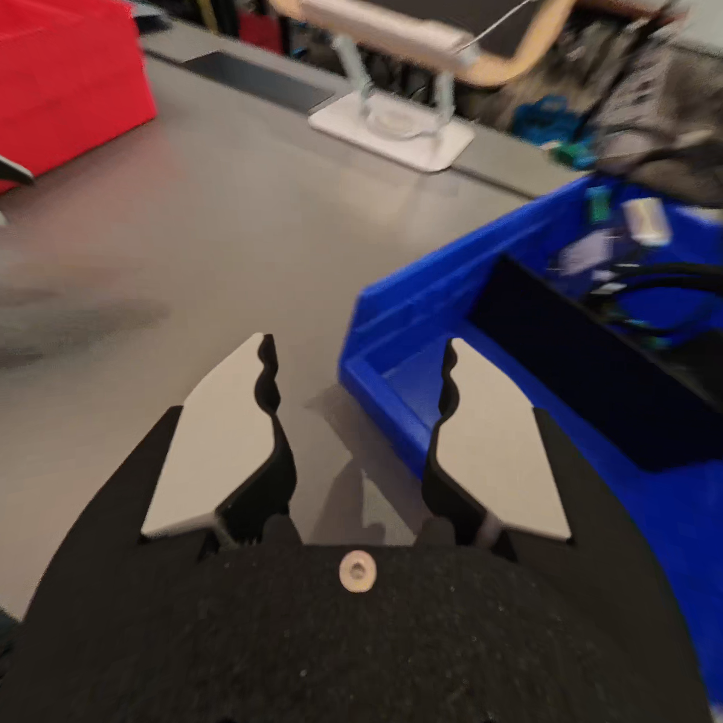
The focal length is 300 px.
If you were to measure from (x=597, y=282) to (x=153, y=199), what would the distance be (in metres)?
0.445

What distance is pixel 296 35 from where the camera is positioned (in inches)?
106.55

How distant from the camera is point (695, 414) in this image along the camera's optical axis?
18.6cm

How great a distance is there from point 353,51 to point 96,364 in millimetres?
503

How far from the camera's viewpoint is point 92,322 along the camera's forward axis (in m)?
0.248

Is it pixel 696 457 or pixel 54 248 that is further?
pixel 54 248

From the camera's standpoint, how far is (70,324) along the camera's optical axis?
0.803 feet

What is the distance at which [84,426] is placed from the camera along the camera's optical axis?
0.206 metres

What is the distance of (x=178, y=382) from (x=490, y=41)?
43.4 centimetres

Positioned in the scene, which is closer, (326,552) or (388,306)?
(326,552)

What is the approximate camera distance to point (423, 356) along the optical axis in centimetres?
26.5

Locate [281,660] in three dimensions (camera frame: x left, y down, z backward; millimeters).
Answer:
(11, 40, -40)

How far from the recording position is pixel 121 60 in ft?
1.162

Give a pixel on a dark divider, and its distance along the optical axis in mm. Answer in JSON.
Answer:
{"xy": [579, 375], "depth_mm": 233}

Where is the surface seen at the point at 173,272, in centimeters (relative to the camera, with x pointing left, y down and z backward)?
(17.6, -8.4, -28.5)

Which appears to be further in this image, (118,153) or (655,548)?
(118,153)

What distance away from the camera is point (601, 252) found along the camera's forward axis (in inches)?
9.58

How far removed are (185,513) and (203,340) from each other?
0.219 metres
